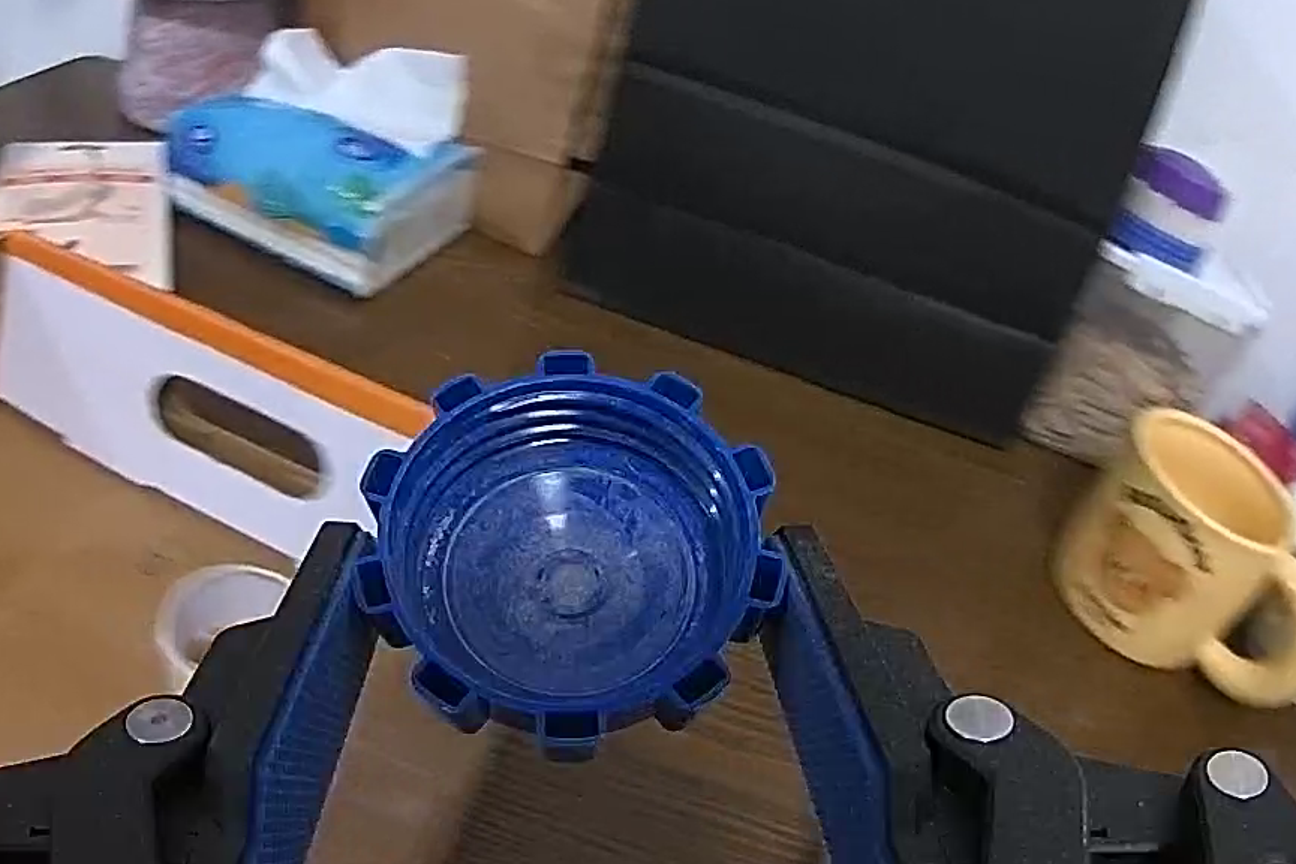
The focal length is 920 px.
From this photo, how wide is the blue ribbed lid? Report lengths in cm. Tell me briefly.
Answer:
Approximately 4.6 cm.
How much distance separates the camera from the blue ribbed lid? Report lengths in cm. Tell me briefly.
Answer:
Roughly 10.5 cm.
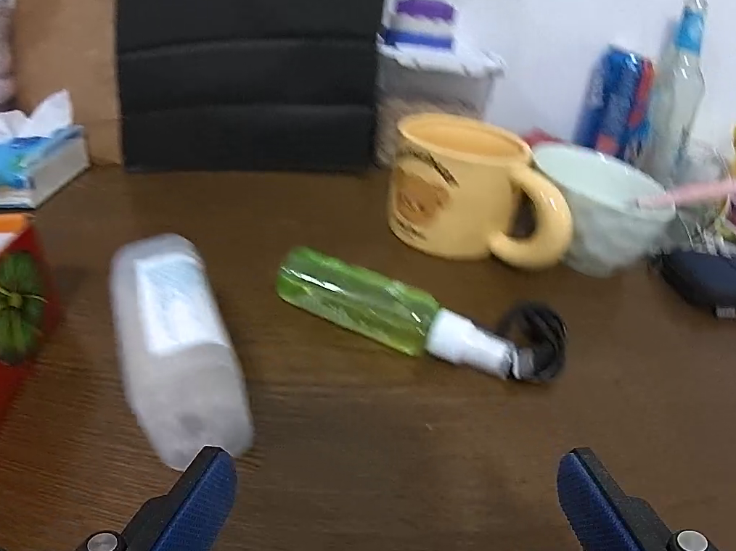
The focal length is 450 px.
From this photo, how wide is the green bottle near (369, 303)? Report lengths in cm. Tell me briefly.
Answer:
Approximately 3.1 cm.
How much distance separates the camera from the white plastic bottle near (184, 385)? Report lengths in cm. Tell me briefly.
Answer:
Roughly 12.9 cm.
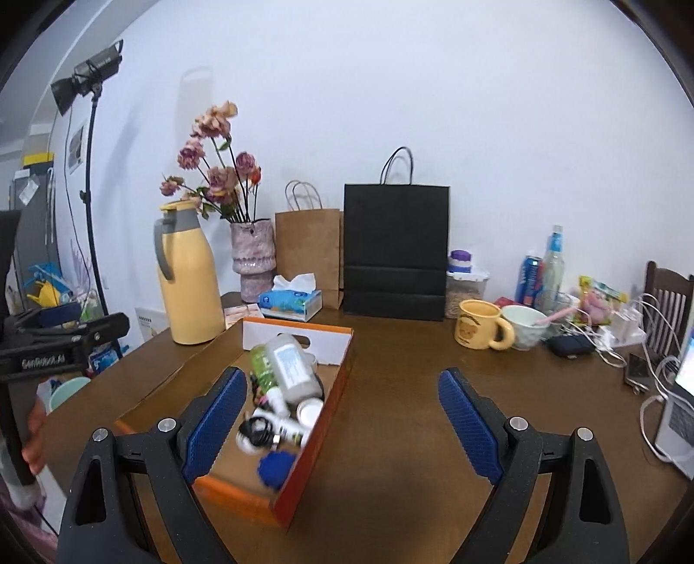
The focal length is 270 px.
How much distance separates the camera from the yellow bear mug? Report lengths in cm. Tell me briefly.
Answer:
Roughly 46.5 cm.
